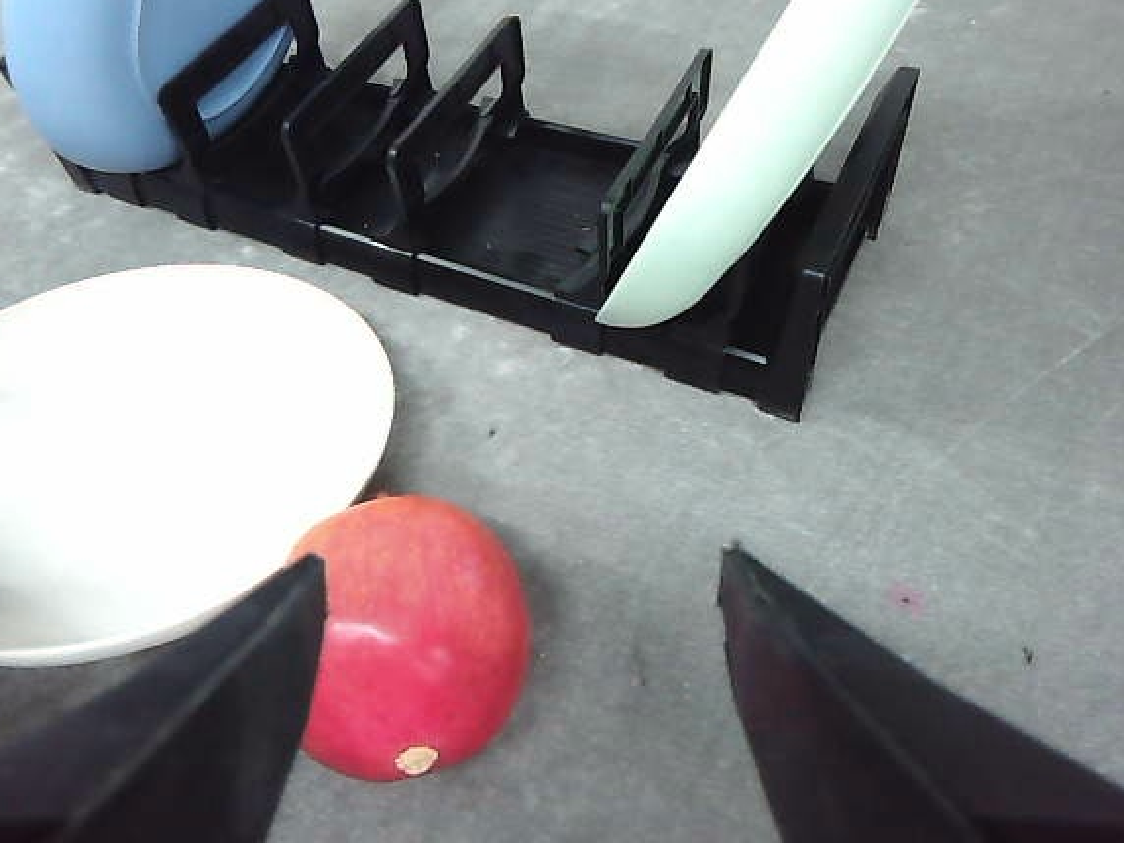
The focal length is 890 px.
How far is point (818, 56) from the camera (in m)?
0.219
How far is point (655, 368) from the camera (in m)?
0.362
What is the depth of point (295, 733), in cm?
11.1
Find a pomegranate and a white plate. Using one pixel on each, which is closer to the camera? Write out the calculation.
Pomegranate: pixel (427, 631), depth ≈ 23.9 cm
White plate: pixel (116, 450), depth ≈ 37.1 cm
Compare the depths: 23.9 < 37.1
Closer to the camera: pomegranate
